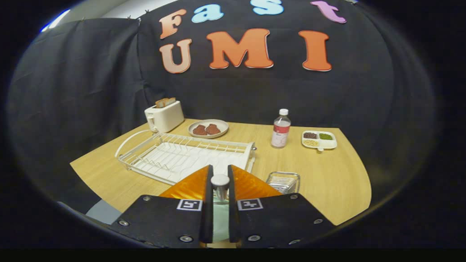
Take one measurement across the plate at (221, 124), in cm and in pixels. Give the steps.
True span ≈ 19.5 cm
Edge pixels: (188, 130), (228, 127)
Span in pixels = √((228 − 188)² + (130 − 127)²) = 40 px
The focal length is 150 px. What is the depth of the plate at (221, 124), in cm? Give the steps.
Distance from the camera = focal length × true span ÷ span in pixels = 150 × 19.5 ÷ 40 = 73.1 cm
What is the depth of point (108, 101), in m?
0.896
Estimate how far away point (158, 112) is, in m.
0.665
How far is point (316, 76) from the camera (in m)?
0.533
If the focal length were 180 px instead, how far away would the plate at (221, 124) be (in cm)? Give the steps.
Distance from the camera = focal length × true span ÷ span in pixels = 180 × 19.5 ÷ 40 = 87.8 cm
